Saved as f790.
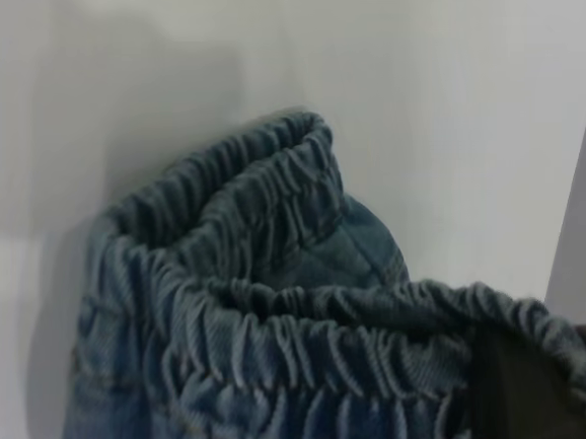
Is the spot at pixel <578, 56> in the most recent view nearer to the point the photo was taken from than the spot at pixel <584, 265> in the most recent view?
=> yes
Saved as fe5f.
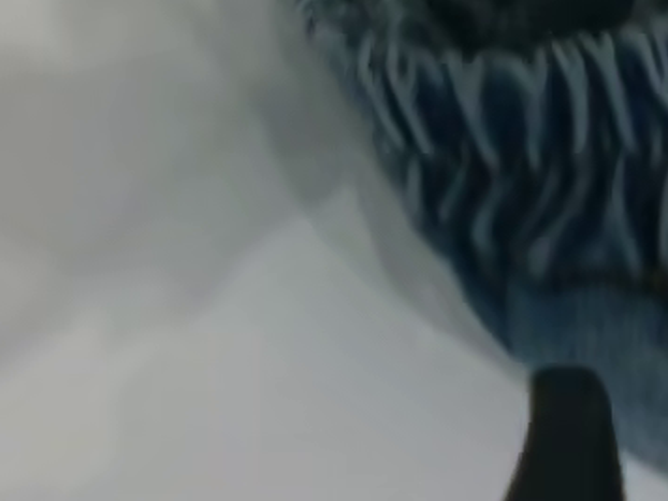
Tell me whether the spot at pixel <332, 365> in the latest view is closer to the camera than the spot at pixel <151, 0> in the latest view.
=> no
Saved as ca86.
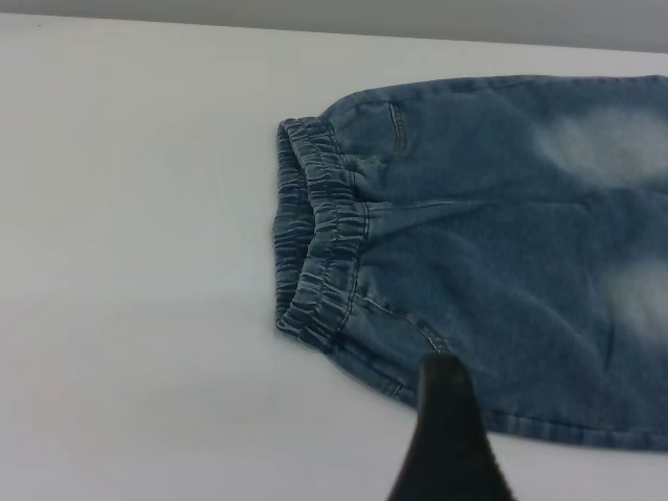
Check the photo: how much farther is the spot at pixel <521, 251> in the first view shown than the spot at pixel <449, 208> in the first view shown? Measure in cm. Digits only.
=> 6.7
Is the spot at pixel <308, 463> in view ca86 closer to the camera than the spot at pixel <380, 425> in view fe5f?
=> no
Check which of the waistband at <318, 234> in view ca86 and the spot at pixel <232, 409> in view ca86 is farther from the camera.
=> waistband at <318, 234> in view ca86
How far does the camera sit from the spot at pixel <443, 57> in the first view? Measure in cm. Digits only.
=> 31.1
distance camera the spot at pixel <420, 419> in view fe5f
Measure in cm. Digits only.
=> 28.1
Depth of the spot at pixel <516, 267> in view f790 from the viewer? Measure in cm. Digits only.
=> 42.4
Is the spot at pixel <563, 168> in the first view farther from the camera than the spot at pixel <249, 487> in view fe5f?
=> yes
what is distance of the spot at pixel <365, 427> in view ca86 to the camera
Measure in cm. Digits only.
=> 44.8
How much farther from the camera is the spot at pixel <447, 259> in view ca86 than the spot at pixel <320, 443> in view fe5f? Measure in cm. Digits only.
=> 25.9
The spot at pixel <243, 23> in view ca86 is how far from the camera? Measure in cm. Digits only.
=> 78.0
